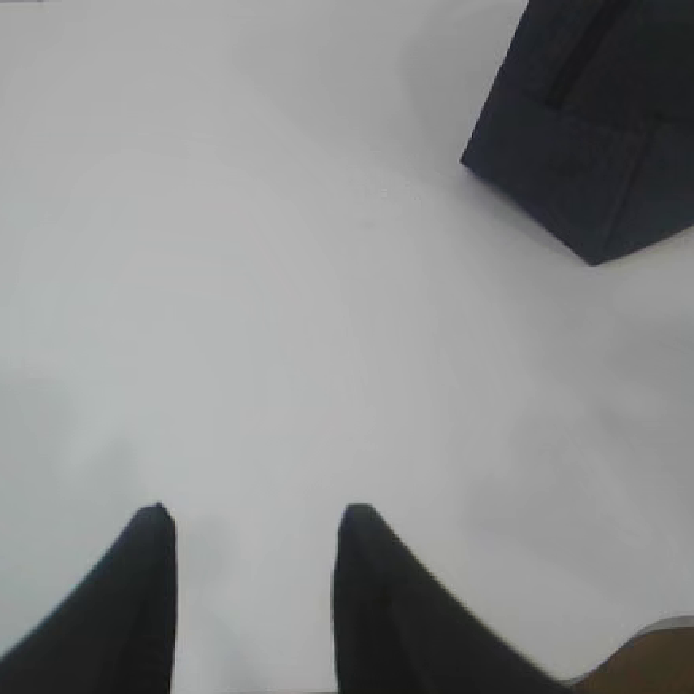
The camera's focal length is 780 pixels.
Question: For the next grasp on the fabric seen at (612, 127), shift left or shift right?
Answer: right

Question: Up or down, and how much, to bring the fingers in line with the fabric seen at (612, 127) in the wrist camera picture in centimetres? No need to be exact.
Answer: 4 centimetres up

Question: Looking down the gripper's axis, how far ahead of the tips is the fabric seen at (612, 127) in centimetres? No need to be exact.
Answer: 35 centimetres

